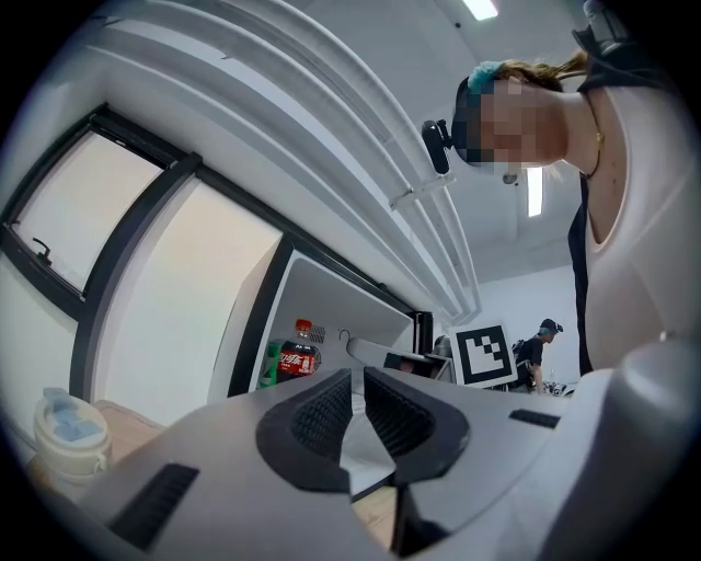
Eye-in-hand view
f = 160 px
**Question:** Work out how far the spot at x=398, y=247 is from the camera's viewpoint. Round it. Say it as you would aloud.
**Answer:** five feet

**Question:** Estimate how far from the lens the spot at x=420, y=243 is. Round it. Say it as you would aloud.
**Answer:** five feet

**Question:** whats closer to the camera the bottle at x=297, y=353 or the spot at x=493, y=296
**Answer:** the bottle at x=297, y=353

**Question:** Tell me the distance from the camera to the spot at x=503, y=243. Round it. Say it as you would aloud.
**Answer:** eight feet

**Question:** Which is nearer to the camera, would you say: the spot at x=470, y=194 or the spot at x=410, y=225?
**Answer:** the spot at x=410, y=225

